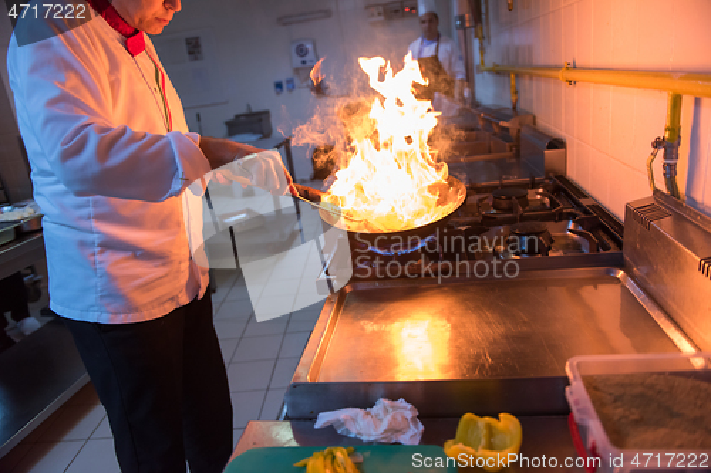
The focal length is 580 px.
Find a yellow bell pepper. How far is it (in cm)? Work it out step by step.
Position in the image: (487, 441)
Endpoints: (444, 446), (522, 436)
Apparent size = sqrt((522 - 444)^2 + (446 - 436)^2) = 79 px
Physical size ≈ 11.3 cm
Distance from the camera = focal length * physical size / apparent size = 580 * 11.3 / 79 = 83.0 cm
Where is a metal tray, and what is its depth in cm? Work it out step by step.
Position in the image: (472, 340)
Endpoints: (299, 365), (666, 317)
Apparent size = sqrt((666 - 299)^2 + (365 - 317)^2) = 370 px
Physical size ≈ 69.0 cm
Distance from the camera = focal length * physical size / apparent size = 580 * 69.0 / 370 = 108.2 cm
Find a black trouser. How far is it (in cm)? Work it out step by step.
Position in the image: (162, 389)
Endpoints: (130, 324), (202, 472)
Apparent size = sqrt((202 - 130)^2 + (472 - 324)^2) = 165 px
Physical size ≈ 35.3 cm
Distance from the camera = focal length * physical size / apparent size = 580 * 35.3 / 165 = 124.1 cm
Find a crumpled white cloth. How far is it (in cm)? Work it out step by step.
Position in the image: (376, 422)
Endpoints: (316, 419), (424, 428)
Apparent size = sqrt((424 - 316)^2 + (428 - 419)^2) = 108 px
Physical size ≈ 16.8 cm
Distance from the camera = focal length * physical size / apparent size = 580 * 16.8 / 108 = 90.2 cm
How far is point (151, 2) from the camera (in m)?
1.15
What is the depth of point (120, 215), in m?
1.16
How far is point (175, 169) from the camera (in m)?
1.00
